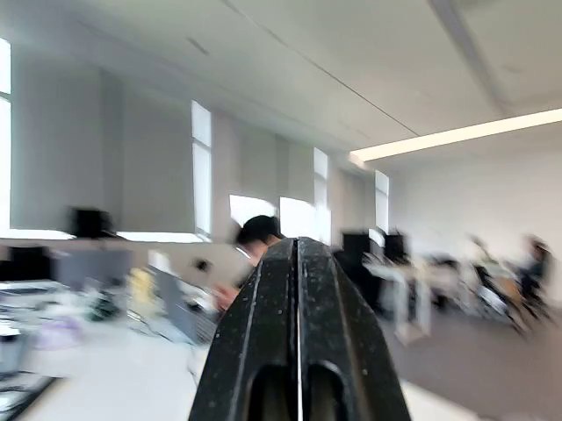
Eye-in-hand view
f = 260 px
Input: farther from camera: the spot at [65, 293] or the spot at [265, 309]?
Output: spot at [65, 293]
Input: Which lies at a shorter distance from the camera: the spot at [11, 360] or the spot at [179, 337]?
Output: spot at [11, 360]
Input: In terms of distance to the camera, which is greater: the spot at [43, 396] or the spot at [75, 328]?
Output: spot at [75, 328]
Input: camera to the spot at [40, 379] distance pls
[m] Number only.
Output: 0.600
